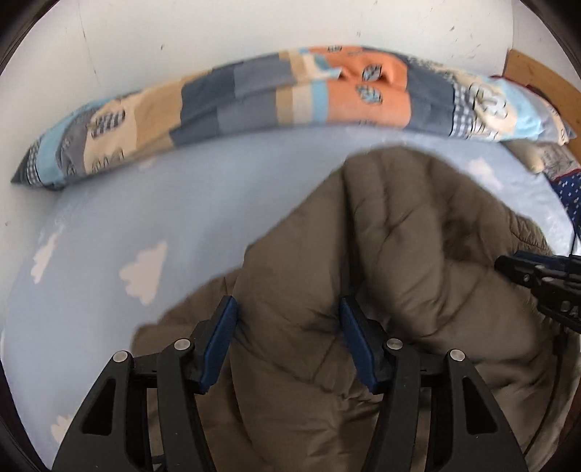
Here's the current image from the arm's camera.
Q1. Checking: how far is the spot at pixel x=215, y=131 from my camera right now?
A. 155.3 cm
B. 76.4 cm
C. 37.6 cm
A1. C.

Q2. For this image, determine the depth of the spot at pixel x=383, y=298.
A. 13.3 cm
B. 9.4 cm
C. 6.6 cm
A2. B.

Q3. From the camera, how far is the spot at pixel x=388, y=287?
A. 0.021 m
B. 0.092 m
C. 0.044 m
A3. B.

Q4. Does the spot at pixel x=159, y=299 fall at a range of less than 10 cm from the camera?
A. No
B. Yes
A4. A.

